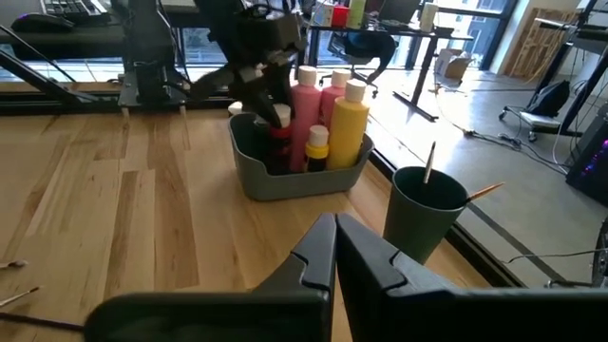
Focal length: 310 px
the spot at (582, 18) depth estimate: 2.4 m
the spot at (364, 104) depth from viewpoint: 0.4 m
shallower of the spot at (401, 23) and the spot at (160, 217): the spot at (160, 217)
true distance the spot at (562, 247) to the spot at (401, 23): 2.0 m
lens-to-spot at (191, 122) distance: 0.6 m
more distant: the spot at (562, 247) or the spot at (457, 106): the spot at (457, 106)
the spot at (364, 104) to the spot at (191, 122) dist: 0.4 m
true distance the spot at (160, 217) to the spot at (582, 18): 3.3 m
